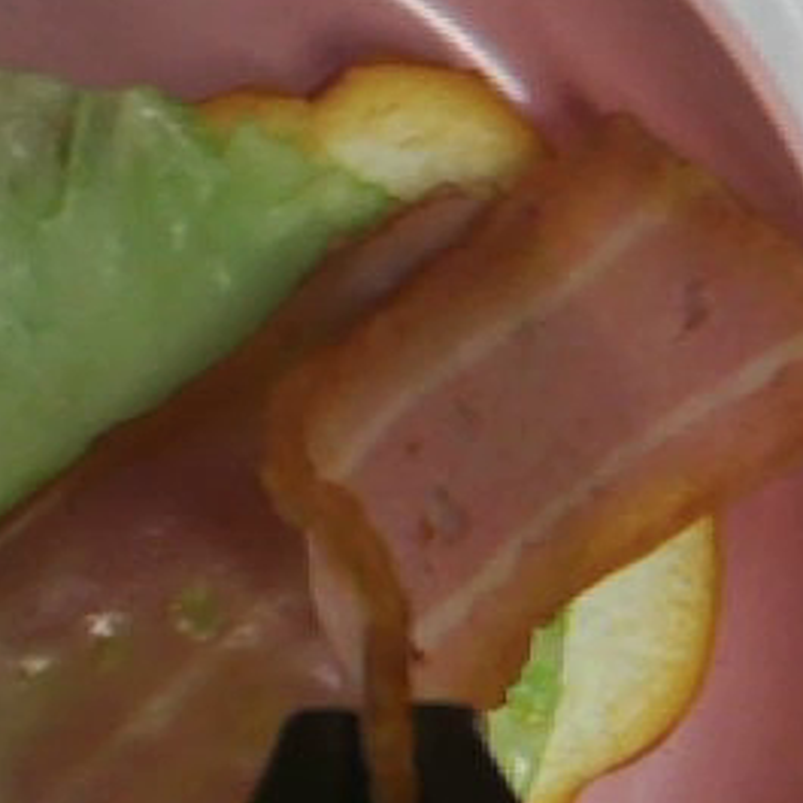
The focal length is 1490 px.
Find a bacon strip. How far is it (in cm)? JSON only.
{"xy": [628, 346], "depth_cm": 16.5}
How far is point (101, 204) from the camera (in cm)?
16.7
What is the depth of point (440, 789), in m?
0.101
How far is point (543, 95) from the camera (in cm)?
19.4
